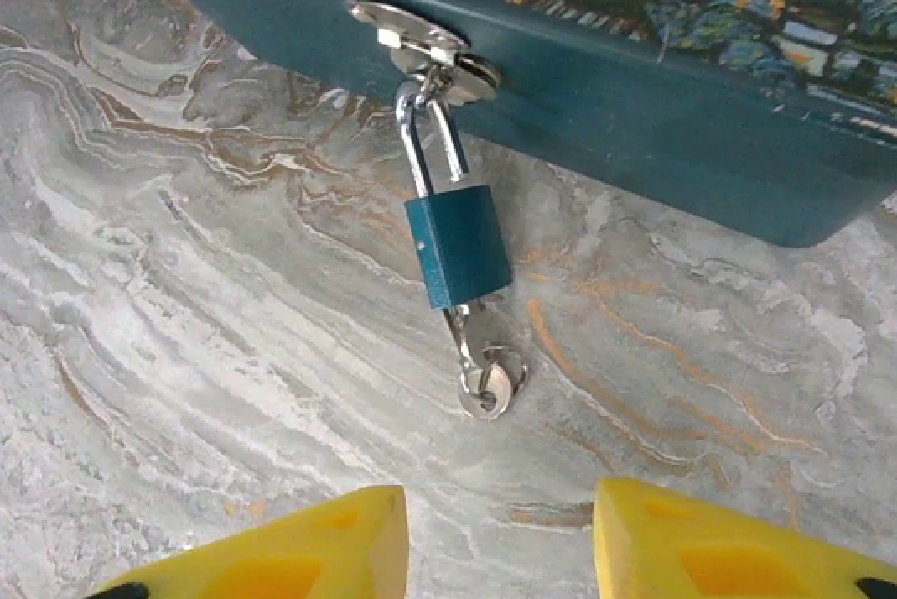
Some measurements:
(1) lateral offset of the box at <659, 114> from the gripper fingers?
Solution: Approximately 2.5 cm right.
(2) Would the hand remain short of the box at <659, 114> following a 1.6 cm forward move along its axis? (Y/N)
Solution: Y
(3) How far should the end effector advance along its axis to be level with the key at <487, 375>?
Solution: 6.3 cm along the approach axis.
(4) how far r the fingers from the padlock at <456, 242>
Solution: The fingertips are 6.4 cm from the padlock at <456, 242>.
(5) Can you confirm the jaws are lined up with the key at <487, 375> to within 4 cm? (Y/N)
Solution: Y
